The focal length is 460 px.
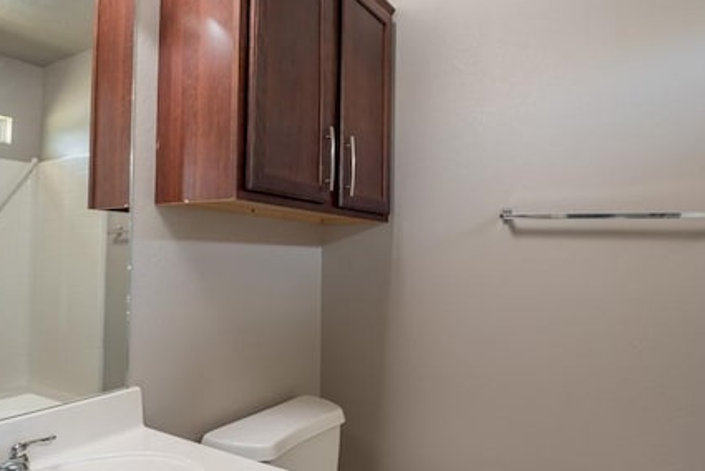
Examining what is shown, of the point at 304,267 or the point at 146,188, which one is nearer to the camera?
the point at 146,188

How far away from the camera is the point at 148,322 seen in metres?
1.27

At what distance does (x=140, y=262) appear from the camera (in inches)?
49.4

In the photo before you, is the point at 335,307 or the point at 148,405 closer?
the point at 148,405

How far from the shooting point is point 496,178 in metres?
1.58

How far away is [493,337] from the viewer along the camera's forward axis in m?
1.56

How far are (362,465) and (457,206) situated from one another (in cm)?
107

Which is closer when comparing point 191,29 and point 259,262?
point 191,29

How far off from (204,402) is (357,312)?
65 cm

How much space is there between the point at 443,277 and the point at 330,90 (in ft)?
2.47

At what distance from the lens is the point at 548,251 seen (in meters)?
1.48

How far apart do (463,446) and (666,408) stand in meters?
0.65

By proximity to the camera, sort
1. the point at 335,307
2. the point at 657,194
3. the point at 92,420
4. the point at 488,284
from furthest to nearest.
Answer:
the point at 335,307 > the point at 488,284 > the point at 657,194 > the point at 92,420

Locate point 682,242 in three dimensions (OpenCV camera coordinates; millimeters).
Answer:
(958, 22, 1296)

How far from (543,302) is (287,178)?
91cm

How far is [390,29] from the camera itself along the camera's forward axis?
1.78 meters

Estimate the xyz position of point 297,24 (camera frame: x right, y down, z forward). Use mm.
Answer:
(-146, -576, 1283)

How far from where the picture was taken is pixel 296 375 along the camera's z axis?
1.80 metres

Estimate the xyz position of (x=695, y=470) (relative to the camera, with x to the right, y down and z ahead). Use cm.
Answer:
(98, 67, 126)

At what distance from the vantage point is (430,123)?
67.3 inches

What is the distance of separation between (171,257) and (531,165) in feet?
3.80

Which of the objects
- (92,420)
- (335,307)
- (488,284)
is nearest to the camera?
(92,420)

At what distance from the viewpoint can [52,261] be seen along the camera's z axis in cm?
112
